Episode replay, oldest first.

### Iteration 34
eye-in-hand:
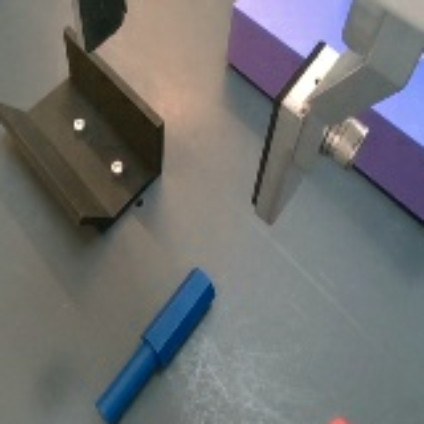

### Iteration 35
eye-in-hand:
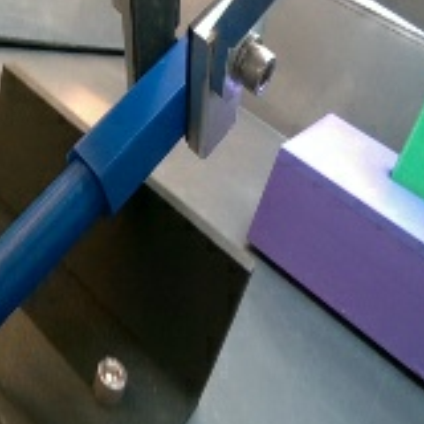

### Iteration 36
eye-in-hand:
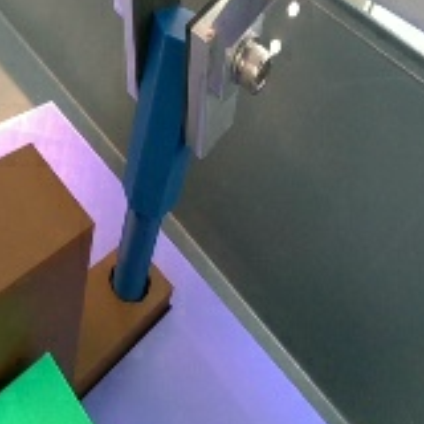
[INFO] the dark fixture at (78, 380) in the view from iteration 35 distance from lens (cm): 12.7
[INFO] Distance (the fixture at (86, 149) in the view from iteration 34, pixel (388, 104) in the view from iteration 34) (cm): 24.7
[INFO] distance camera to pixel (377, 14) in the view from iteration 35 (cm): 51.7
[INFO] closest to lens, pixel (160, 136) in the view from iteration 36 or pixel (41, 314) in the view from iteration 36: pixel (41, 314) in the view from iteration 36
